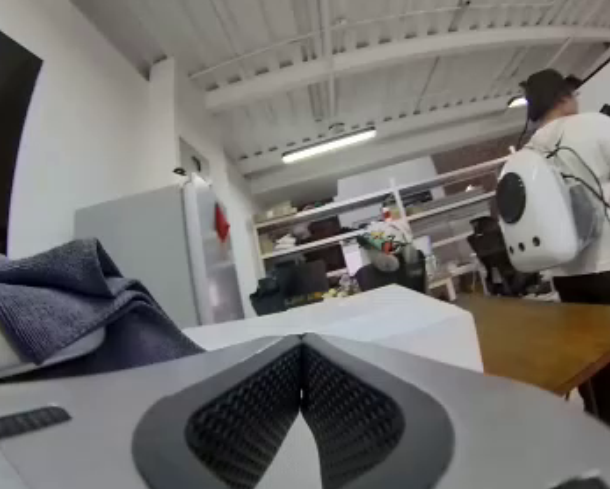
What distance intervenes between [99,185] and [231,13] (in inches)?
59.24

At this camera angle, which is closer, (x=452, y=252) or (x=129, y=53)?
(x=129, y=53)

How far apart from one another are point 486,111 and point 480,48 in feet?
5.75

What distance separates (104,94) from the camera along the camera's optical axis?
3.832ft

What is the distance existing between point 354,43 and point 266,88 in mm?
943

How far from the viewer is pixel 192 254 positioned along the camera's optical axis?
890 mm

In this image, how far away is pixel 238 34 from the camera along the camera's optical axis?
163.9 cm

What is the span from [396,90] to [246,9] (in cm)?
210.8

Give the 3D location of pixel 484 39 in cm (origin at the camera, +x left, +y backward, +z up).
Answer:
(-189.9, -191.5, 203.8)

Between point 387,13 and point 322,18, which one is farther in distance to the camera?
point 387,13

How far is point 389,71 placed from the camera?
7.963 feet

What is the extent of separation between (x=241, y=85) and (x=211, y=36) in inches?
23.66

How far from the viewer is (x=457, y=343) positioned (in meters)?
0.23

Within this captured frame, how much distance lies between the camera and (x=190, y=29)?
57.88 inches

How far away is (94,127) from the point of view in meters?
1.10

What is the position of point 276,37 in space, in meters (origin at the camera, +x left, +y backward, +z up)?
(0.237, -1.763, 1.687)

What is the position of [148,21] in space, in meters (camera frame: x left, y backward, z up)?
(1.127, -1.291, 1.516)

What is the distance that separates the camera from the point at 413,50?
78.90 inches

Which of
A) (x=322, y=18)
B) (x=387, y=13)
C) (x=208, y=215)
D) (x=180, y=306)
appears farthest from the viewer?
(x=387, y=13)

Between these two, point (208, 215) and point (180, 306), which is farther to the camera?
point (208, 215)

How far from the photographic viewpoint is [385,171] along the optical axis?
415.3cm

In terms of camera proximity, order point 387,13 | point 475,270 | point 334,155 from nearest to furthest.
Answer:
point 387,13 < point 475,270 < point 334,155

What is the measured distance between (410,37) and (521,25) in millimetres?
1480
